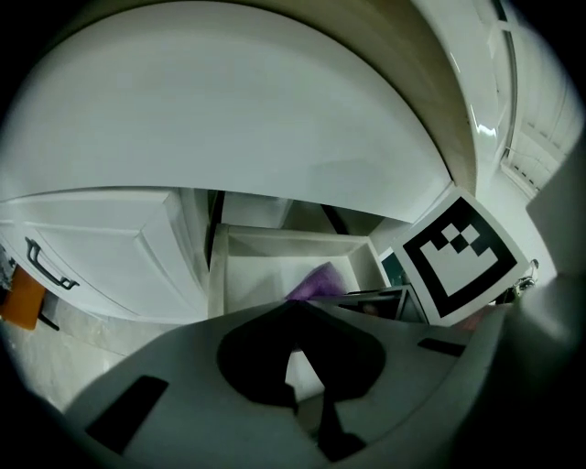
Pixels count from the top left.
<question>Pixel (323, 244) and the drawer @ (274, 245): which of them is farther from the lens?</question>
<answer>The farther one is pixel (323, 244).</answer>
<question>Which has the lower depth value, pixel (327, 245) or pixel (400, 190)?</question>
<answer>Pixel (400, 190) is nearer.</answer>
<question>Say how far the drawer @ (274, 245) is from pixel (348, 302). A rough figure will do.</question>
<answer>It's about 11 centimeters.</answer>
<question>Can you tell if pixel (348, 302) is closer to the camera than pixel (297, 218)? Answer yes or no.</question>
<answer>yes</answer>
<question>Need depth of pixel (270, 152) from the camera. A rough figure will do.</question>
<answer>Somewhere near 6 centimeters.</answer>
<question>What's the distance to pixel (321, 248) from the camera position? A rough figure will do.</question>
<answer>22 centimeters.</answer>
